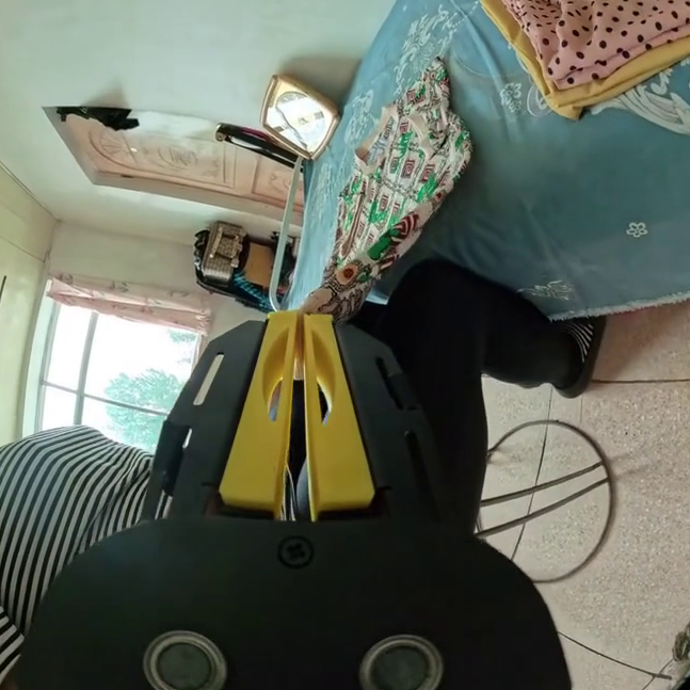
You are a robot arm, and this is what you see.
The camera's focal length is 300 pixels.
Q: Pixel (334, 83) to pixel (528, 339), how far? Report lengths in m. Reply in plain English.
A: In the real scene, pixel (334, 83) and pixel (528, 339) are separated by 1.460m, point to point.
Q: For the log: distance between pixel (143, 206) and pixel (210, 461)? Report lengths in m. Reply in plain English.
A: The 3D distance between pixel (143, 206) and pixel (210, 461) comes to 3.498m.
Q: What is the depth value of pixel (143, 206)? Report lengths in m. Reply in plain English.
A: Looking through the camera, pixel (143, 206) is about 2.457m away.
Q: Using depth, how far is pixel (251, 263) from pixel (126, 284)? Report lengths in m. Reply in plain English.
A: Pixel (251, 263) and pixel (126, 284) are 1.737m apart.
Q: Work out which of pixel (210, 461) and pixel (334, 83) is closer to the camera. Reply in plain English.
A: The nearer to the camera, of pixel (210, 461) and pixel (334, 83), is pixel (210, 461).
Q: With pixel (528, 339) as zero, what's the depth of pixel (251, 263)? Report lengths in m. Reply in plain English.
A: Behind pixel (528, 339), at a greater camera distance, sits pixel (251, 263), by 2.525m.
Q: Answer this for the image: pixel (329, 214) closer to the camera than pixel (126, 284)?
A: Yes
